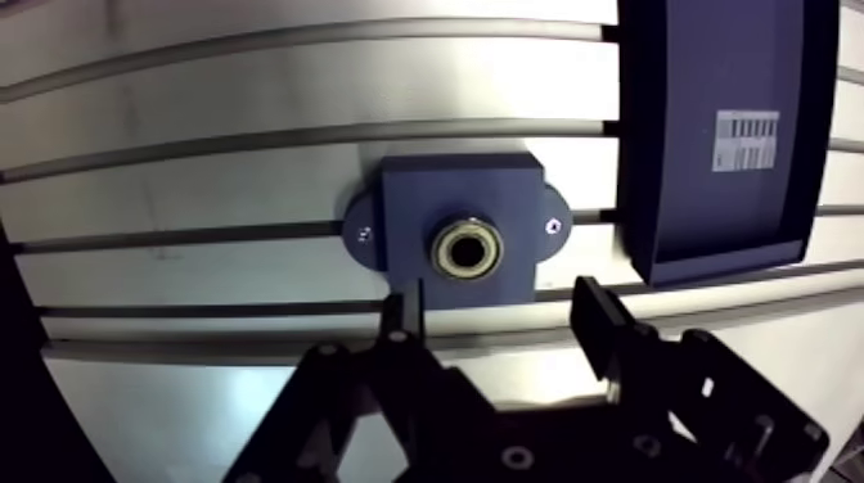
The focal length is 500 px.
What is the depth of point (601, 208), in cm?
25.6
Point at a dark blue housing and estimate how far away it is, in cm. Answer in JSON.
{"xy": [424, 193], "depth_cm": 22.2}
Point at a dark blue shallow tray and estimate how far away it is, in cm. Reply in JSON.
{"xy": [714, 140], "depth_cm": 23.2}
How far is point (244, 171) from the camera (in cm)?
23.9
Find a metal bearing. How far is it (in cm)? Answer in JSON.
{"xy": [467, 248], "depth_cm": 23.4}
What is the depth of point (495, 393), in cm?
30.2
